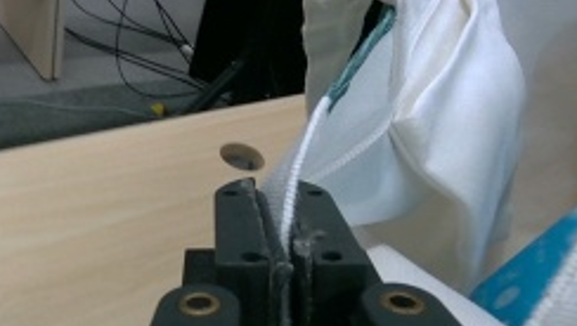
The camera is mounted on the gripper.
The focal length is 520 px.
distance camera to pixel <86, 230> = 0.404 m
distance camera to pixel <301, 124> = 0.673 m
distance camera to pixel <107, 116> = 1.613 m
